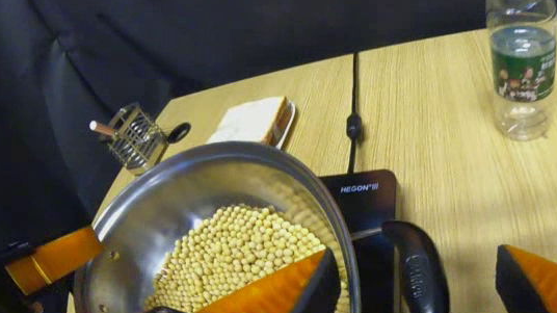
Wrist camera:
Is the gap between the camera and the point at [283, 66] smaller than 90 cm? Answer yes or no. yes
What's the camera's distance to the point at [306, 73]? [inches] The camera is 20.1 in from the point at [306, 73].
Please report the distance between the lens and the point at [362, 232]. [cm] 22.0 cm from the camera.
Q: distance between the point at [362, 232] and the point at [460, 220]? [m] 0.090 m or so.
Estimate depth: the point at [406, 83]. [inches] It's 15.2 in away.
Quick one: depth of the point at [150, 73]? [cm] The camera is 67.7 cm from the point at [150, 73].
